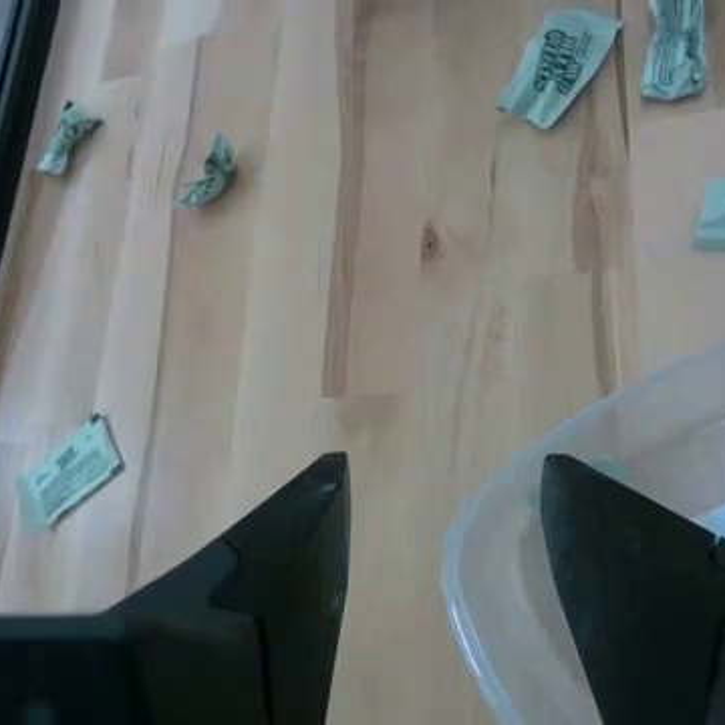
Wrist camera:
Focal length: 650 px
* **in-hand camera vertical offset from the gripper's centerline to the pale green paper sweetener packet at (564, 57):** Up 9 centimetres
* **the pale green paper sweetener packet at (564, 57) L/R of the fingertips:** Right
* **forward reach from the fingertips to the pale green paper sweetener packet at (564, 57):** 21 centimetres
